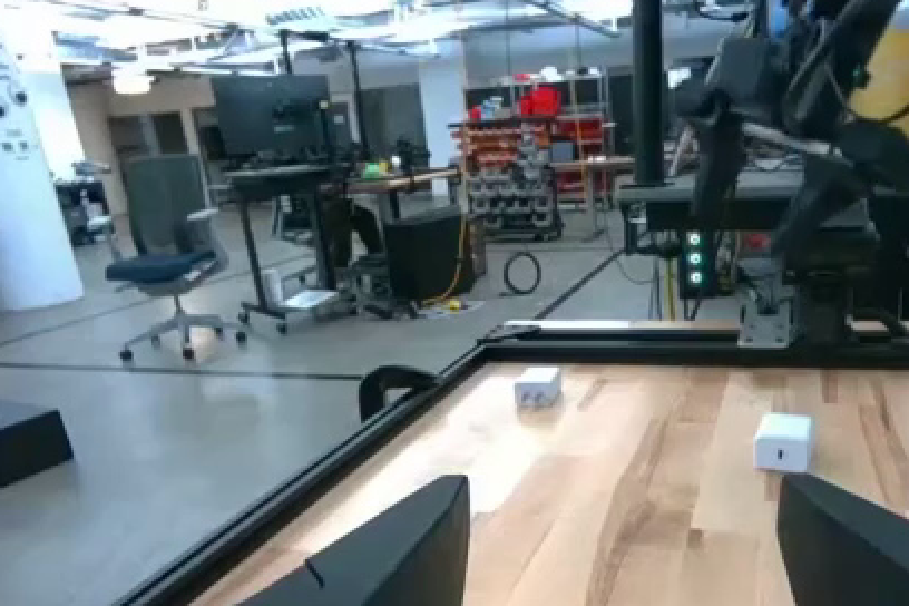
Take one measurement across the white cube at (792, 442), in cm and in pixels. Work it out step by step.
Real span ~ 3.8 cm
Endpoints: (756, 442), (812, 442)
Span in the image = 812 - 756 = 56 px
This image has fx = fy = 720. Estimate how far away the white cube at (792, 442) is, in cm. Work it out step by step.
Depth = focal length * real span / span in the image = 720 * 3.8 / 56 = 48.9 cm
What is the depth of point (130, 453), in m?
2.850
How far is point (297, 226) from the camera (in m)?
4.387
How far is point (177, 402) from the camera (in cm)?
338.7
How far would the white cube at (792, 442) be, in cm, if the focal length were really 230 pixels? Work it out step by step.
Depth = focal length * real span / span in the image = 230 * 3.8 / 56 = 15.6 cm
